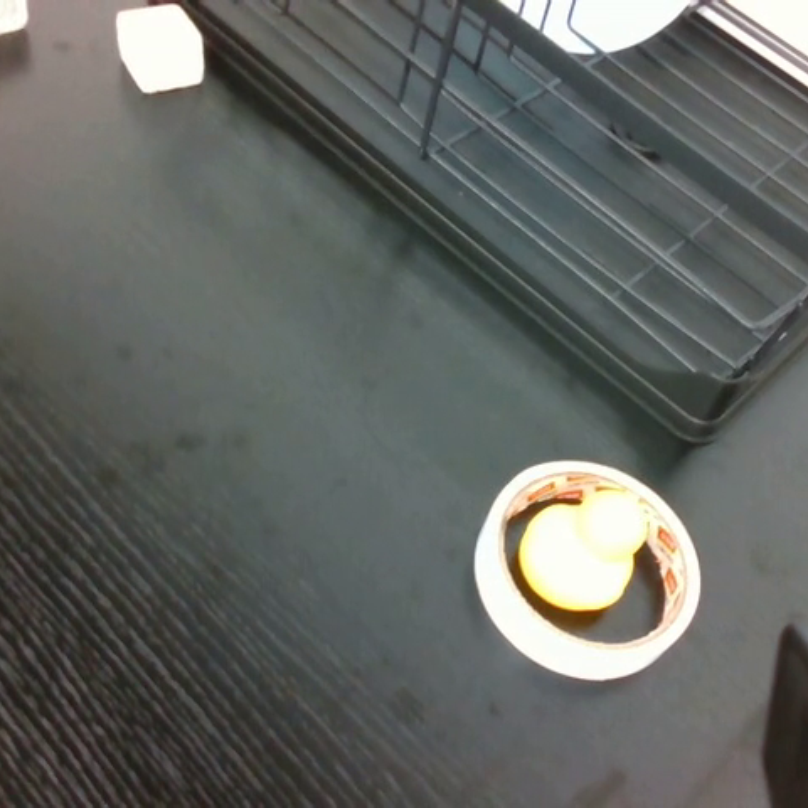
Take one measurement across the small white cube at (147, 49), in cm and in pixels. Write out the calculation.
Real span ≈ 4.4 cm
Edge pixels: (118, 54), (203, 42)
Span in the image = √((203 − 118)² + (54 − 42)²) = 86 px
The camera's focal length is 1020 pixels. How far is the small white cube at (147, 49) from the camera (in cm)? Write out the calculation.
Distance from the camera = focal length × real span / span in the image = 1020 × 4.4 / 86 = 52.2 cm
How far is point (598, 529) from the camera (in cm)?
40.7
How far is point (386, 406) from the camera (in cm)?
46.1
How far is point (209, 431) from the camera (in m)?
0.433
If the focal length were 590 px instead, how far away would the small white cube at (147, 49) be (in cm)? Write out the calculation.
Distance from the camera = focal length × real span / span in the image = 590 × 4.4 / 86 = 30.2 cm
